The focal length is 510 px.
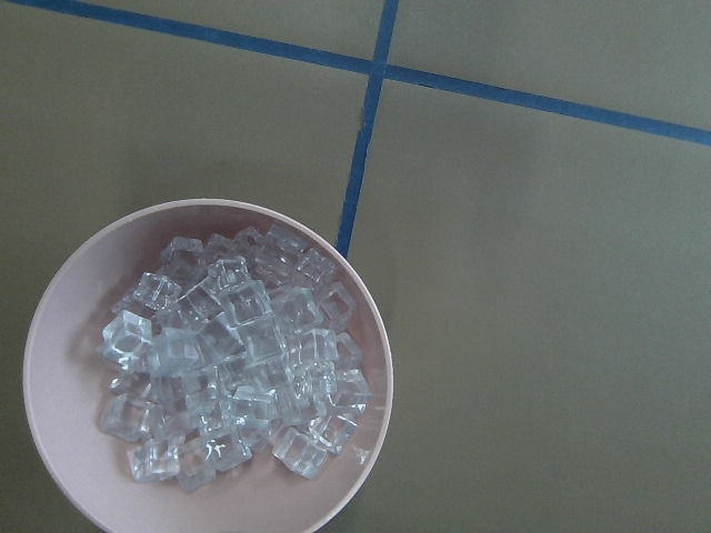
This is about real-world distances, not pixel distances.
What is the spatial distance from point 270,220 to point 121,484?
18.6 centimetres

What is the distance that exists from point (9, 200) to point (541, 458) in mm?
432

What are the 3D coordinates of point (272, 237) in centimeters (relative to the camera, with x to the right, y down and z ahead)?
(-5.0, -1.7, 30.8)

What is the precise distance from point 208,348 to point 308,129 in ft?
0.55

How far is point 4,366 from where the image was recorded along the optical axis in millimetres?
373

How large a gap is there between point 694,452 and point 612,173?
0.22m

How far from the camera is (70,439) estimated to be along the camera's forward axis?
11.79 inches

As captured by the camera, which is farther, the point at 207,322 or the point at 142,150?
the point at 142,150

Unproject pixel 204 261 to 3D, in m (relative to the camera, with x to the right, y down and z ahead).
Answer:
(-0.096, -0.002, 0.326)

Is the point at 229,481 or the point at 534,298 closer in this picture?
the point at 229,481

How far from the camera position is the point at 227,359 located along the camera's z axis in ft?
1.03

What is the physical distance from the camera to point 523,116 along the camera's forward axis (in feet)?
1.22

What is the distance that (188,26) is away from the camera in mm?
365

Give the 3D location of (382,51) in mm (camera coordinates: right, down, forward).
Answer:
(19, -153, 368)

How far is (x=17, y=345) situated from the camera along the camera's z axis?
0.37 meters

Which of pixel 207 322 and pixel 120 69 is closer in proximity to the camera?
pixel 207 322

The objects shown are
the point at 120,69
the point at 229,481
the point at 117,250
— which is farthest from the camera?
the point at 120,69

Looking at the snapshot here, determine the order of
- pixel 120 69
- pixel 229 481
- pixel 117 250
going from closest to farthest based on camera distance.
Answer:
pixel 117 250, pixel 229 481, pixel 120 69

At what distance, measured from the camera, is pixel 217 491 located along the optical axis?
33.2cm

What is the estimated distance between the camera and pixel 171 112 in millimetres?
367

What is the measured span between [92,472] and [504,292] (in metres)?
0.29

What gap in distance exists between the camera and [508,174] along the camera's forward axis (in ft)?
1.22

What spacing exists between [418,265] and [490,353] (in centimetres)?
8.4
